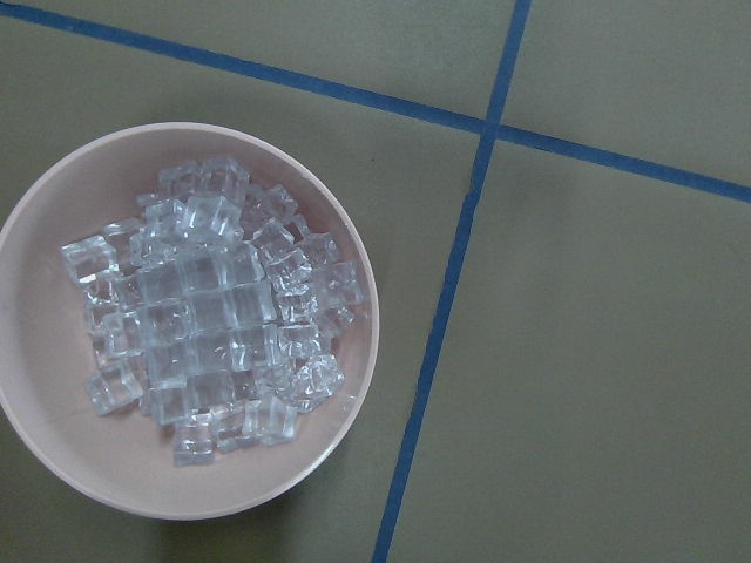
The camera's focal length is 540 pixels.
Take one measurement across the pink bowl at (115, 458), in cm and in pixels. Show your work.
Physical size ≈ 20.0 cm
Edge pixels: (189, 123), (189, 519)
Size in pixels = 519 − 123 = 396 px
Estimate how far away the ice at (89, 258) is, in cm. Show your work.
Physical size ≈ 2.2 cm
Edge pixels: (83, 239), (95, 275)
Size in pixels = √((95 − 83)² + (275 − 239)²) = 38 px
Depth = focal length × physical size / size in pixels = 540 × 2.2 / 38 = 31.3 cm
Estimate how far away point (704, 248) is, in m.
0.37
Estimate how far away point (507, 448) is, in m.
0.37
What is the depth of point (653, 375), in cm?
36.9
